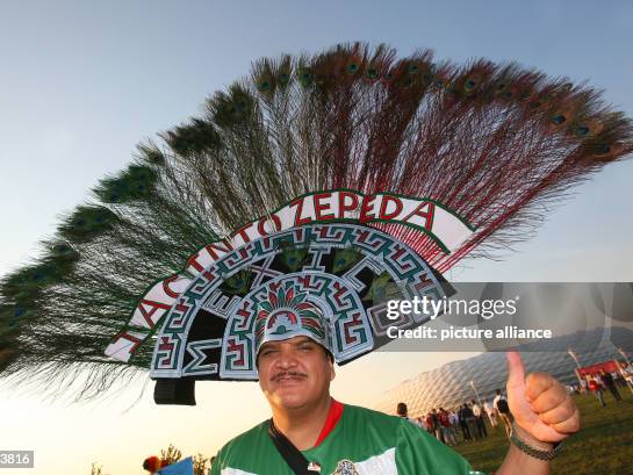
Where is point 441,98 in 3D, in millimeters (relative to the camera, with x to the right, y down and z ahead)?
(1493, -1660, 6942)

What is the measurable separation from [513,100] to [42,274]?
5839 mm

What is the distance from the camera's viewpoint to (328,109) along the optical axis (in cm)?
710

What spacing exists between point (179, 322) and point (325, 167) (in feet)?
8.11

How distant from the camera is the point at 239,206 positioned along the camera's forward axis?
22.4ft

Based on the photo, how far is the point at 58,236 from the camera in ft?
23.0

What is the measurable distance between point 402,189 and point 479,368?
2369 centimetres

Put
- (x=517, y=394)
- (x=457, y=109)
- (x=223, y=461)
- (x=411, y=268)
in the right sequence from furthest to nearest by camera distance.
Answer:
(x=457, y=109) → (x=411, y=268) → (x=223, y=461) → (x=517, y=394)

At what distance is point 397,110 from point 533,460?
5886mm

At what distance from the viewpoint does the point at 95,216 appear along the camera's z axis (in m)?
6.96

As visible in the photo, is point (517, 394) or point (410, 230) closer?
point (517, 394)

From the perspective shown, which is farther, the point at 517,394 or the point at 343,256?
the point at 343,256

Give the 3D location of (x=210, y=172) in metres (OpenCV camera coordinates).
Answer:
(-1.29, -0.79, 7.07)

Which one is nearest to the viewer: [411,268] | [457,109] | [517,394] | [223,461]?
[517,394]

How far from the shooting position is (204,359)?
561cm

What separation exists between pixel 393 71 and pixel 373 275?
2.74m

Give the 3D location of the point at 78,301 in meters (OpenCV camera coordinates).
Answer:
(-2.70, 0.72, 6.56)

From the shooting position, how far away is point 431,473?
5.44ft

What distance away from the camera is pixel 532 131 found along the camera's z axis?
663 centimetres

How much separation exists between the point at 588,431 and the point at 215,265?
7537 mm

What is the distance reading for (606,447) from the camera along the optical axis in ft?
28.8

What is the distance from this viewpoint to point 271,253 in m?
6.32
